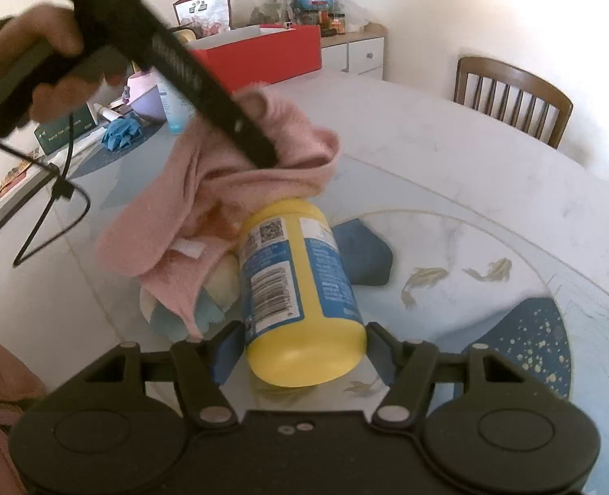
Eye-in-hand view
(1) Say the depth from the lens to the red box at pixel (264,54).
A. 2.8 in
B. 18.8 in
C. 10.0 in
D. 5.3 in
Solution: B
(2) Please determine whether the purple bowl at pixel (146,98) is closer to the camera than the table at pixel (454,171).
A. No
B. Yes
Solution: A
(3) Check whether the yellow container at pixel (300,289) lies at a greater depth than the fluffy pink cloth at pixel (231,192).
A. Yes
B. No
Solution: B
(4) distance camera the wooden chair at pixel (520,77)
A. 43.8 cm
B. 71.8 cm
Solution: B
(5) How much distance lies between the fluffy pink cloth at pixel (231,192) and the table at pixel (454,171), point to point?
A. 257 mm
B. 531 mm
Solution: A
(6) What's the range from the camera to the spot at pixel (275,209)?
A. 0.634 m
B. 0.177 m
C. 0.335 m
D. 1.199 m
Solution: B
